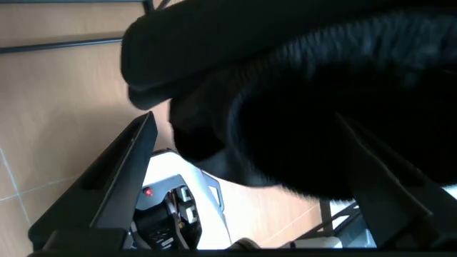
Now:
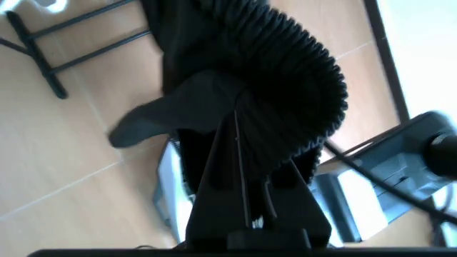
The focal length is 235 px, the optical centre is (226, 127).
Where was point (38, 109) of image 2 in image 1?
out of view
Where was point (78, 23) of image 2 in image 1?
out of view
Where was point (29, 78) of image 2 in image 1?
out of view
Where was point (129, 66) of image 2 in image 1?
[58, 75]
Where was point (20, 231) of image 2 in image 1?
out of view
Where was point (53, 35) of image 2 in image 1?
out of view
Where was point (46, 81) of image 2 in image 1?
out of view
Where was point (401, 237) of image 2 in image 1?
out of view
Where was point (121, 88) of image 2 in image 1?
[40, 100]
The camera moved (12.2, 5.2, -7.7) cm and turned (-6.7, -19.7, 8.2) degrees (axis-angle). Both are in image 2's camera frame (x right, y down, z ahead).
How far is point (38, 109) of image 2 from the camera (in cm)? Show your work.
Same point in image 1: out of view, so can't triangulate
Depth ≈ 105.3 cm
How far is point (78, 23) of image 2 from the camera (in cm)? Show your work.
Same point in image 1: out of view, so can't triangulate
Depth ≈ 106.5 cm
